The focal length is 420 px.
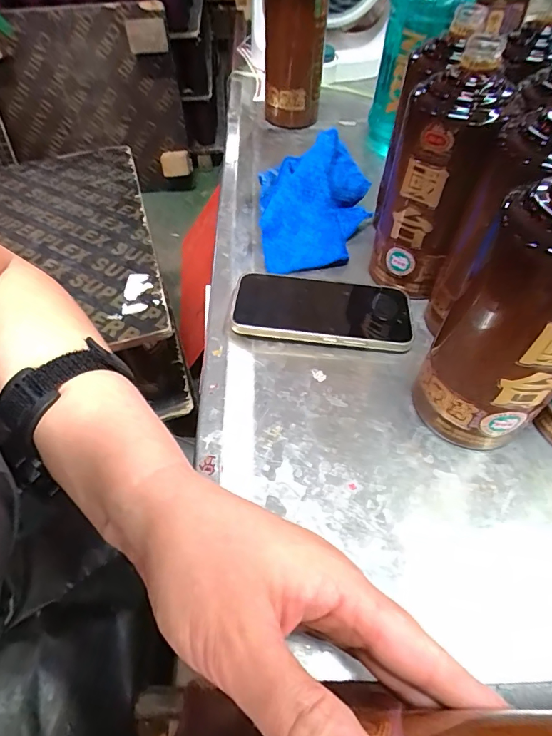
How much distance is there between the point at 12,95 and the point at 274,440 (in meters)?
1.794

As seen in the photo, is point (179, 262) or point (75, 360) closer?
point (75, 360)

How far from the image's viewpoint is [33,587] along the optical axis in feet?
0.729

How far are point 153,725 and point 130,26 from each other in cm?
168.8

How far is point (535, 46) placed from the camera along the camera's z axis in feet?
1.203

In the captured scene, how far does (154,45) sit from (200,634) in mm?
1689

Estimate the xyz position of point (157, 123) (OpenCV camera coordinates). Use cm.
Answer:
(-44.8, -92.5, 160.4)

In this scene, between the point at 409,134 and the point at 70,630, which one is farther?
the point at 409,134

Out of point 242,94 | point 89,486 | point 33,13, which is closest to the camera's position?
point 89,486

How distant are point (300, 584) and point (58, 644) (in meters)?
0.158

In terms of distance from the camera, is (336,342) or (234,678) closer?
(234,678)

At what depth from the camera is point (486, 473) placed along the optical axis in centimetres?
29.6

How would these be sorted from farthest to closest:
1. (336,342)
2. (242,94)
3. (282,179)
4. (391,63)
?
(242,94)
(391,63)
(282,179)
(336,342)

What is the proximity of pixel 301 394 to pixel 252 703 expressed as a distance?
22.4 centimetres

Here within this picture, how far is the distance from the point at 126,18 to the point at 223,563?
1.667 m

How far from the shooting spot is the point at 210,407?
321 mm

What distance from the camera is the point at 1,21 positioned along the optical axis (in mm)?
1356

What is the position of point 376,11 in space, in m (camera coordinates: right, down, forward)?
(0.177, -0.629, 0.749)

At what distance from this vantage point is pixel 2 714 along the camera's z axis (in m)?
0.196

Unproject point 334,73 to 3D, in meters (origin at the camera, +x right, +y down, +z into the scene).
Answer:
(0.098, -0.495, 0.715)

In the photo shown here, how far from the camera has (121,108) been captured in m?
1.562

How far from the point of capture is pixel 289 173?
482 millimetres

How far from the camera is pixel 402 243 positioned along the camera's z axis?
37.1cm
